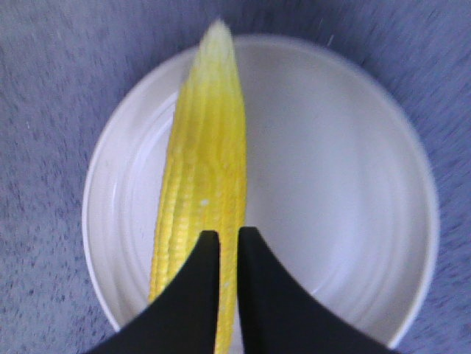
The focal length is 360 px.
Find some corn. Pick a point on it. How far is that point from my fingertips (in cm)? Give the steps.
Where the fingertips would meet: pixel (229, 250), depth ~ 12.0 cm
Corn: pixel (203, 192), depth ~ 18.0 cm
Forward = object depth - fingertip depth = 18.0 - 12.0 = 6.0 cm
Right of the fingertips ~ -1.3 cm
Down from the fingertips ~ -1.4 cm
Total distance = sqrt(forward**2 + right**2 + down**2) = sqrt(6.0**2 + (-1.3)**2 + (-1.4)**2) = 6.3 cm
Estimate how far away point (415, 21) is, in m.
0.222
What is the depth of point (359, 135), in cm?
20.3
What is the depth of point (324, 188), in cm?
21.1
